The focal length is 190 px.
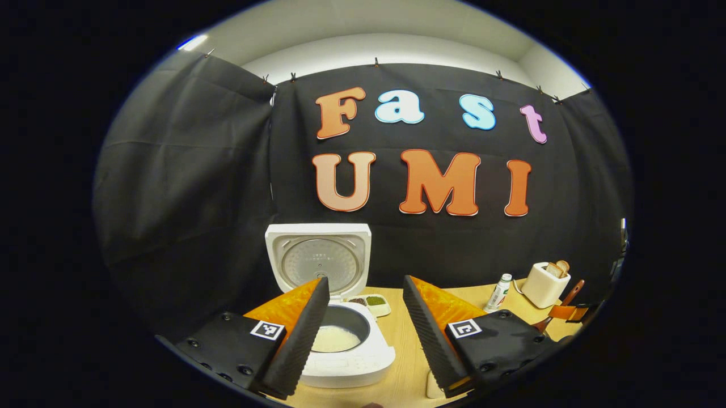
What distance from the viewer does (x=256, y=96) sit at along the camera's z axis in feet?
2.450

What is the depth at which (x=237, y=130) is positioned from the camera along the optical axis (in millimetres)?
666

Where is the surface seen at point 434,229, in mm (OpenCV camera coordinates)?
(314, 122, 761)

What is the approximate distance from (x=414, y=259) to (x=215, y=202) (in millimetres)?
936

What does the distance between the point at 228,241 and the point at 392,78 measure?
124.2cm

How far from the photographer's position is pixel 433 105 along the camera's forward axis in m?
0.714

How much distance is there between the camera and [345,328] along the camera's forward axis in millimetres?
422

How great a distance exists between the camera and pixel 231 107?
589mm

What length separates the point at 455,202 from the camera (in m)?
0.727

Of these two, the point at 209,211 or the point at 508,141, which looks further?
the point at 508,141

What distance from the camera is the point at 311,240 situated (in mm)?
364

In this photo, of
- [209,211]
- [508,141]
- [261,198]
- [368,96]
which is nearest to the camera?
[209,211]

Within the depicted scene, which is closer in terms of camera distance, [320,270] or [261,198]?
[320,270]

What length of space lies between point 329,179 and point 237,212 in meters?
0.498

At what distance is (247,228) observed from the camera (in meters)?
0.773

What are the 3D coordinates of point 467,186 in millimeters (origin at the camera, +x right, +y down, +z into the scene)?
(453, -99, 706)

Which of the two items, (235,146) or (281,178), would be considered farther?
(281,178)

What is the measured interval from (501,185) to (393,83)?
0.796m

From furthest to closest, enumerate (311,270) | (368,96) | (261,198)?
(261,198) > (368,96) > (311,270)

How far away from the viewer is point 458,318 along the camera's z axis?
74 mm

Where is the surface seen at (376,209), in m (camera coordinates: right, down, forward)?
(0.058, 0.021, 0.823)

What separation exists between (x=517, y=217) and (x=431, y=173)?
1.697 ft

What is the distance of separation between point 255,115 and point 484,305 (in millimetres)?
1538
